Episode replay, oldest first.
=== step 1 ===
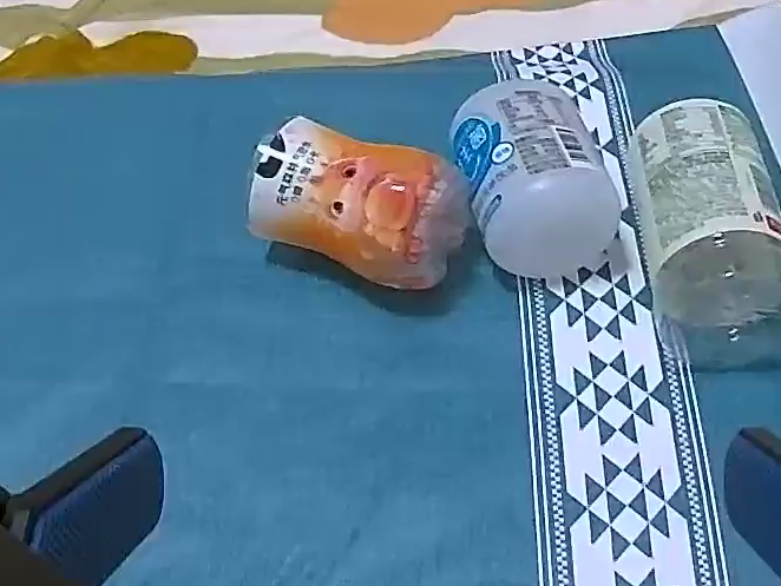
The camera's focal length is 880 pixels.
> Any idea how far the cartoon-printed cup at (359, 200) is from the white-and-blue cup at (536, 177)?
About 7.3 cm.
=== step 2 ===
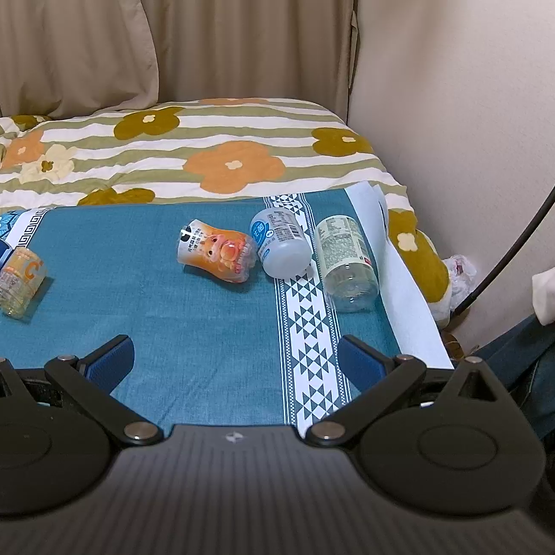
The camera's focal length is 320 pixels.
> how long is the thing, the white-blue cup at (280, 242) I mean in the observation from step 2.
About 9.2 cm.
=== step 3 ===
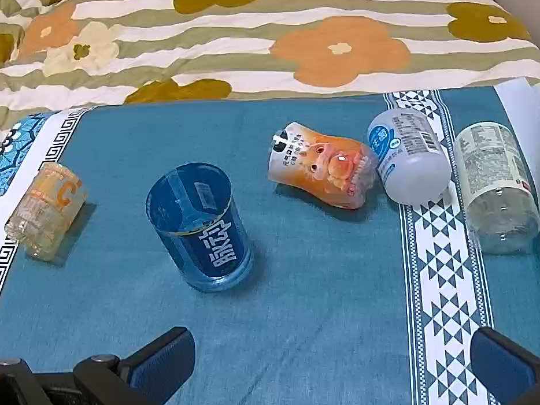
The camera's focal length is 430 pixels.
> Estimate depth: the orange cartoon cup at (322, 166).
About 35.7 cm.
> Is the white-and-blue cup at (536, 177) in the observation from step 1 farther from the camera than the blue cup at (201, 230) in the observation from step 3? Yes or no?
Yes.
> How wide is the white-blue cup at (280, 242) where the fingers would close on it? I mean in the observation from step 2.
About 5.9 cm.
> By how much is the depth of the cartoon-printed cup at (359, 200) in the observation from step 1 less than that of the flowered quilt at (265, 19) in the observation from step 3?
59.5 cm.
